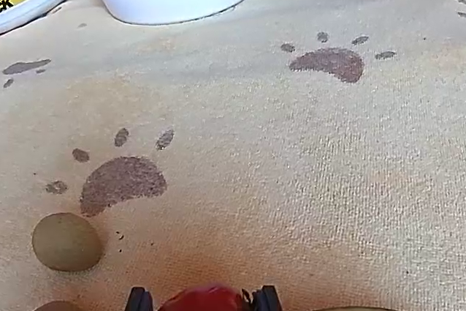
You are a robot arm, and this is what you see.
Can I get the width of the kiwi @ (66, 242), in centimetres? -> 2.9 centimetres
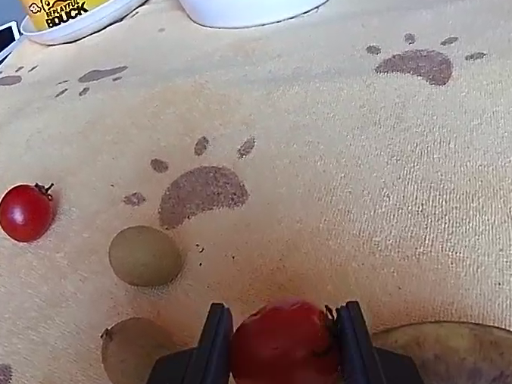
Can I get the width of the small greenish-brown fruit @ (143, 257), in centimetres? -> 2.9 centimetres
